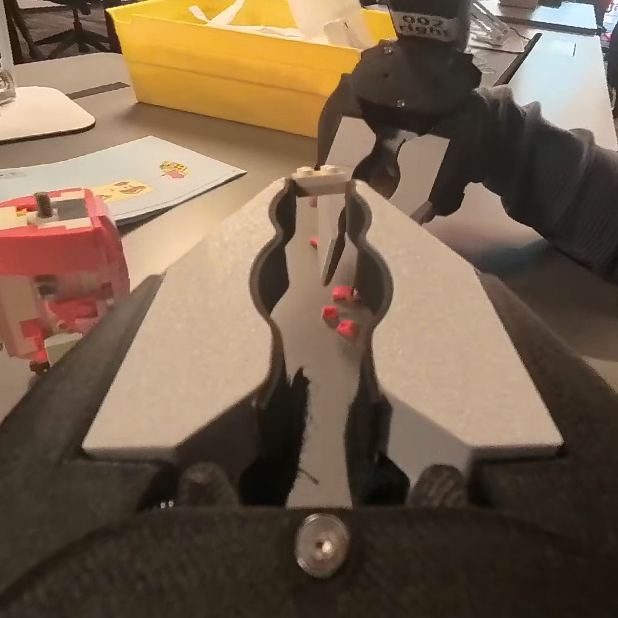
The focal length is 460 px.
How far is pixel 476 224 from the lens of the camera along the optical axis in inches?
14.21

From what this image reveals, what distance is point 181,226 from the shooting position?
32.7 centimetres

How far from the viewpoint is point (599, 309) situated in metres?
0.290

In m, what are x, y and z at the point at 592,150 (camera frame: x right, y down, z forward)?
(0.196, -0.110, 0.292)

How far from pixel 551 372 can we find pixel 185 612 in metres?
0.060

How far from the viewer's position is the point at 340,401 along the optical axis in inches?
8.84

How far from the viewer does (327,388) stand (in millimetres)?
230

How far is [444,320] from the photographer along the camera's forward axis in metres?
0.085

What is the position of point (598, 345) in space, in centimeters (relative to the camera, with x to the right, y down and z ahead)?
(16.9, 1.8, 26.5)

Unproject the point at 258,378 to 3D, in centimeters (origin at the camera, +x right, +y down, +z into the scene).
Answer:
(-0.8, 1.0, 7.7)

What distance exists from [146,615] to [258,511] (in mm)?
14

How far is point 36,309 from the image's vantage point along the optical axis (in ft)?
0.583

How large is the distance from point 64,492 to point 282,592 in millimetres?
31

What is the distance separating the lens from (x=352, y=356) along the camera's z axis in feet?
0.807

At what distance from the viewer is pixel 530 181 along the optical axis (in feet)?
1.008
